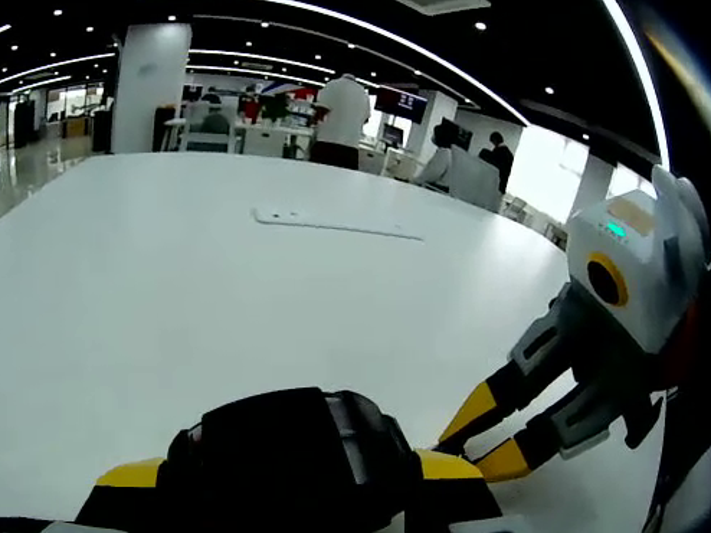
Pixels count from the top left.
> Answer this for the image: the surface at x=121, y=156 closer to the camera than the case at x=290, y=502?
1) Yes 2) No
2)
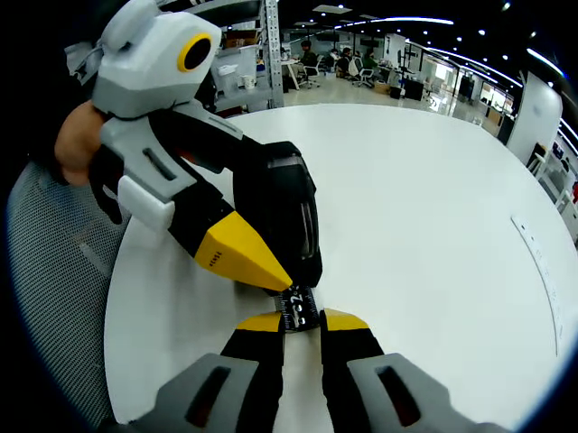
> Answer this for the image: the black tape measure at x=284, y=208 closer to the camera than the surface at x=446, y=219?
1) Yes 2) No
1)
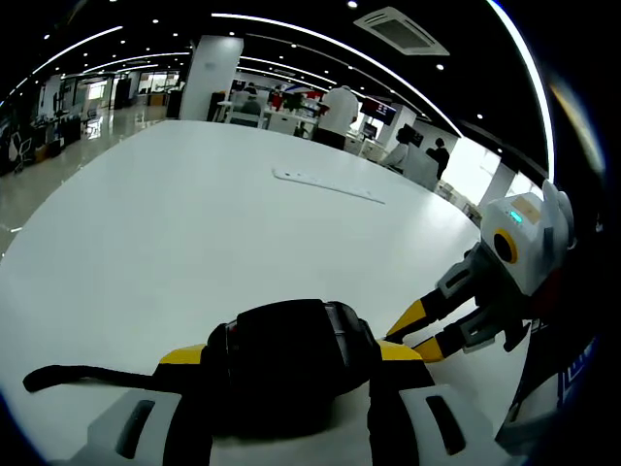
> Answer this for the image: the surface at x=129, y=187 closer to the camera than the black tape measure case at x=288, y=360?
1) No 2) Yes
1)
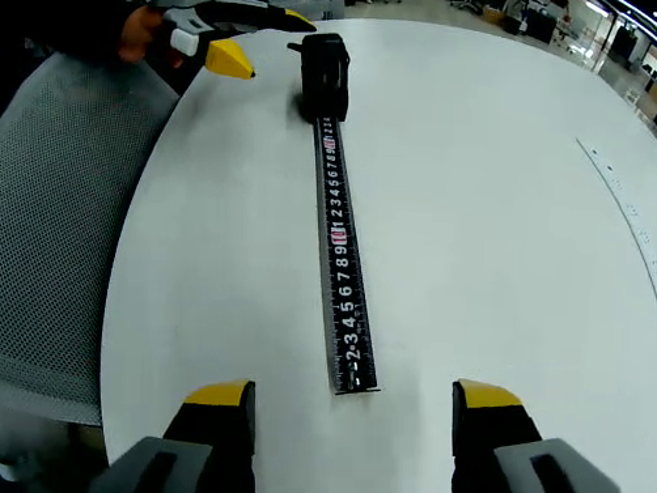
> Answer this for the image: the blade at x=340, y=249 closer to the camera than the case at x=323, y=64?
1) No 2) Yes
2)
